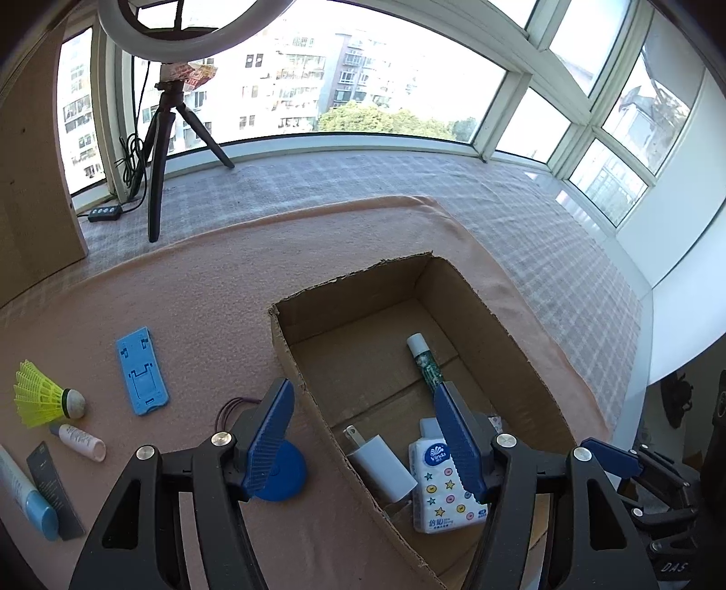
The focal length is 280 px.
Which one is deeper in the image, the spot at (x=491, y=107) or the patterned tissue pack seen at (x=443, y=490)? The spot at (x=491, y=107).
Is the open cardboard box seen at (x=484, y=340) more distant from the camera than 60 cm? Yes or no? No
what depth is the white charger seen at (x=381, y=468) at About 16.3 cm.
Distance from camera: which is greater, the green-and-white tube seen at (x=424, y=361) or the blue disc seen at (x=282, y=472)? That would be the green-and-white tube.
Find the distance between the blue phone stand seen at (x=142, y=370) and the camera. 18.0 cm or so.
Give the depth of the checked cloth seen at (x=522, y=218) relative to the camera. 54.1 cm.
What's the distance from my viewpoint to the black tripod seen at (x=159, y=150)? That's 21.9 cm.
